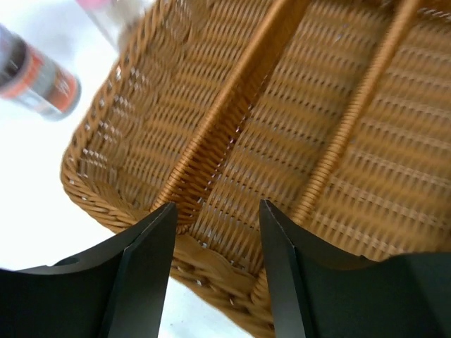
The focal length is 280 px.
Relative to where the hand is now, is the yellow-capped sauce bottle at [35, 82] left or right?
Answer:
left
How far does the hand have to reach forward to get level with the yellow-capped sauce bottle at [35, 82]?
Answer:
Around 0.161 meters forward.
